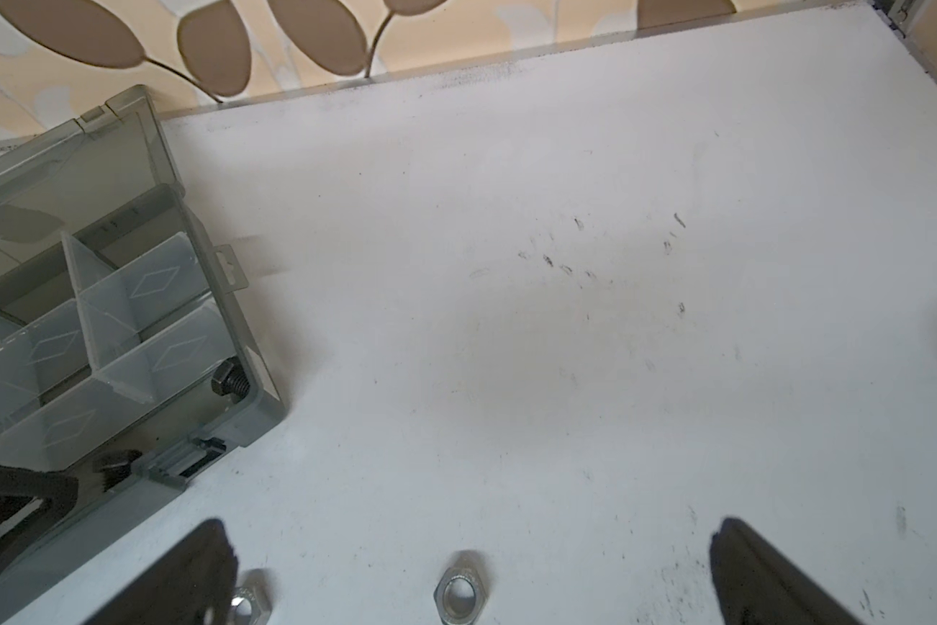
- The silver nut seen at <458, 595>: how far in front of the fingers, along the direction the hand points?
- 95 mm
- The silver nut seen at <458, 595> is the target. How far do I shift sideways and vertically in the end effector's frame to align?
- left: 6 mm; down: 168 mm
